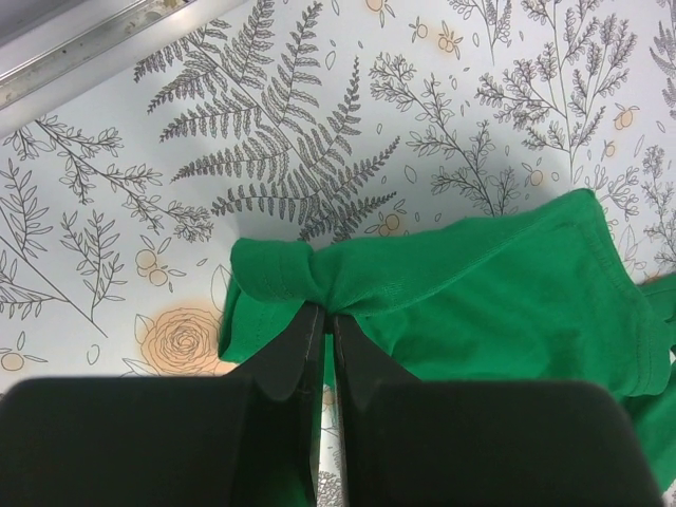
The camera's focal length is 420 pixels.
Q1. Who's farther from the camera here, pixel column 247, row 369 or the green fabric at column 318, row 277?
A1. The green fabric at column 318, row 277 is further.

Q2. Who's farther from the camera here, pixel column 311, row 299 or pixel column 486, row 306?
A2. Pixel column 486, row 306 is further.

Q3. Who's farther from the camera here, pixel column 256, row 83 or pixel column 644, row 138?
A3. Pixel column 644, row 138 is further.

Q4. the depth at pixel column 59, row 201?
A4. It's about 6.9 inches away.

